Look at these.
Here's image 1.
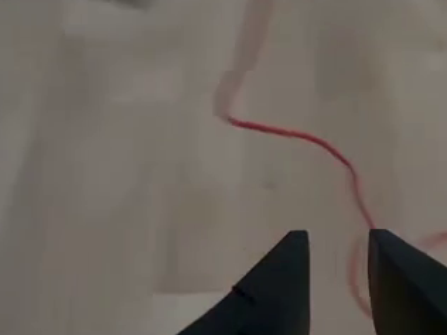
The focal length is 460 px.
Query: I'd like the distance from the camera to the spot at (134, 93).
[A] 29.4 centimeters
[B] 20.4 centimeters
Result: [A]
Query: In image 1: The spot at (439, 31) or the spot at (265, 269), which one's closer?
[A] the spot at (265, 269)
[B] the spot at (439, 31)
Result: [A]
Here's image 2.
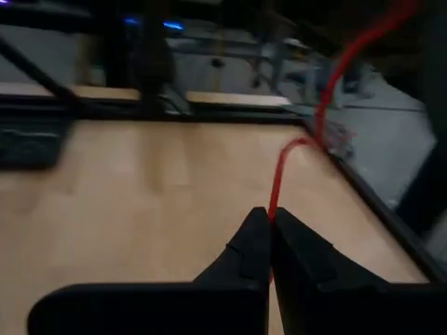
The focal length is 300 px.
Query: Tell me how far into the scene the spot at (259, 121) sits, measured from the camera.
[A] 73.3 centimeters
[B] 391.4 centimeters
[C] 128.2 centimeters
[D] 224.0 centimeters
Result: [A]
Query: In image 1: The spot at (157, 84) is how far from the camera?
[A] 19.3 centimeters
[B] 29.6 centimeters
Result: [B]
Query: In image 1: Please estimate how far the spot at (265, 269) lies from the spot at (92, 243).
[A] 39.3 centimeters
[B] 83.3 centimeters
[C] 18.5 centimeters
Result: [C]
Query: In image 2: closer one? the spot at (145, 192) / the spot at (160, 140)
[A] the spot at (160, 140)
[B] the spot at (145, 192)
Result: [B]
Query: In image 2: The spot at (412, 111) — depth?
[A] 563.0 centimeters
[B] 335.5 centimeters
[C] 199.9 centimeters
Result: [B]
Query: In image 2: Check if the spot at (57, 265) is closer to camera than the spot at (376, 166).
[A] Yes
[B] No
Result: [A]
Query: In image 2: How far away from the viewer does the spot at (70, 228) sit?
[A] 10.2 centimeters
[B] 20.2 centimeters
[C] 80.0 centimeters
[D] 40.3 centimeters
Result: [D]
